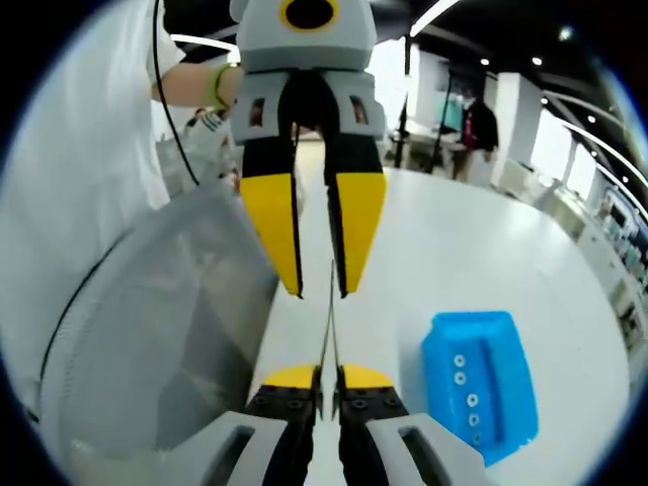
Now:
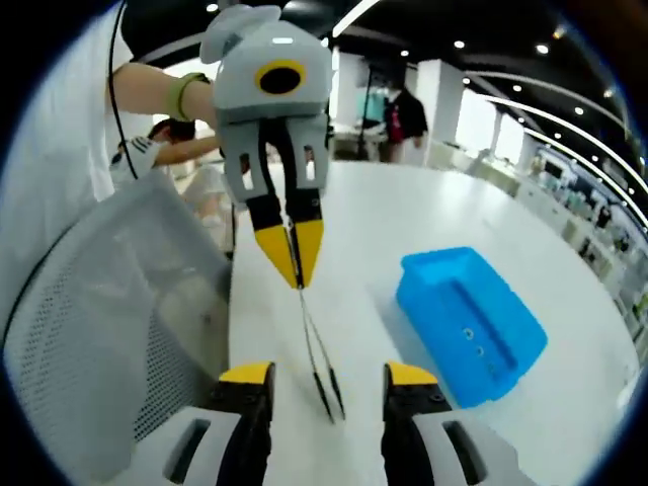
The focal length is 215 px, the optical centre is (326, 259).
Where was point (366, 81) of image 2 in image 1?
[445, 86]
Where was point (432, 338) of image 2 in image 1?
[435, 397]
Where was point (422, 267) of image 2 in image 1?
[452, 327]
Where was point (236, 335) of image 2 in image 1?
[267, 345]
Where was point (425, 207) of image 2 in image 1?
[484, 243]
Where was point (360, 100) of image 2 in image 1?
[440, 105]
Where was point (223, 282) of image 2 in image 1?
[268, 289]
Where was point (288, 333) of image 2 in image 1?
[312, 355]
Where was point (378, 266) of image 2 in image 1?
[416, 307]
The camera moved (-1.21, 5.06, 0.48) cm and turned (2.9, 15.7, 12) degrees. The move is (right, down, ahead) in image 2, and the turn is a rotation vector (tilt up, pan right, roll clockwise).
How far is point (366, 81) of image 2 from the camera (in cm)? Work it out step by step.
Match in image 1: (445, 86)
Lens distortion: too large to triangulate
Depth by eye ≈ 133.1 cm
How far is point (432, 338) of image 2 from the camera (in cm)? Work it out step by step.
Match in image 1: (435, 397)
Lens distortion: too large to triangulate
Depth by eye ≈ 17.9 cm
